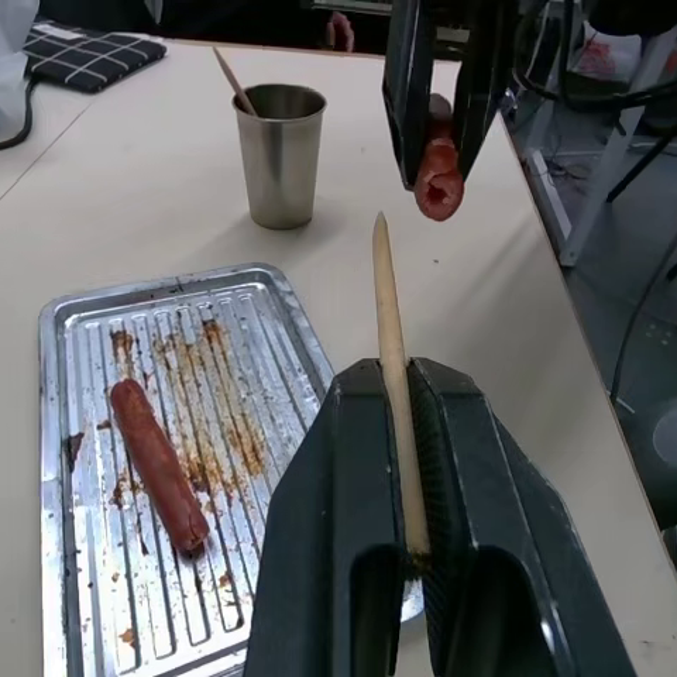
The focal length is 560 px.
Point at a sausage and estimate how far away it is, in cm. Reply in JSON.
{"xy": [153, 457], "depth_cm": 24.6}
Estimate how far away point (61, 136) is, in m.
0.516
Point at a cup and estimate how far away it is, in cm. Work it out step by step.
Position in the image: (278, 140)
Edge pixels: (279, 85), (279, 229)
Size in pixels = 229 - 85 = 144 px
True size ≈ 10.2 cm
Distance from the camera = focal length * true size / size in pixels = 560 * 10.2 / 144 = 39.7 cm
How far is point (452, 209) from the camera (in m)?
0.165
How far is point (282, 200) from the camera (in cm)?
40.9
